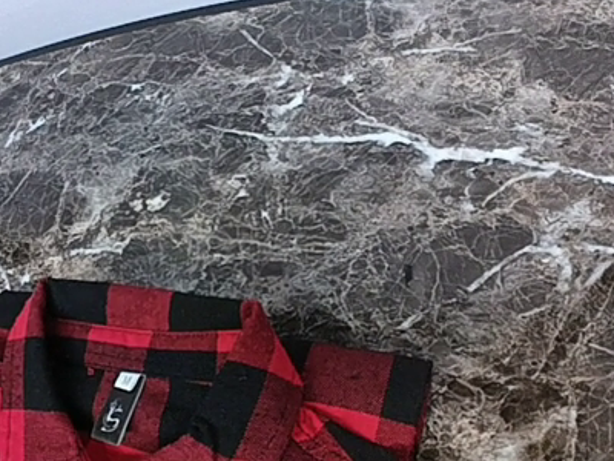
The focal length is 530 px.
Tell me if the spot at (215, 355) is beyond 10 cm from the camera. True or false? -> true
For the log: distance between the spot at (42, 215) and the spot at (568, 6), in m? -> 0.40
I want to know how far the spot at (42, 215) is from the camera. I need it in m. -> 0.34
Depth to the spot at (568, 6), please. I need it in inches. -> 12
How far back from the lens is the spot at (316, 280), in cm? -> 28
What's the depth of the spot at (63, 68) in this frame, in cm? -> 41
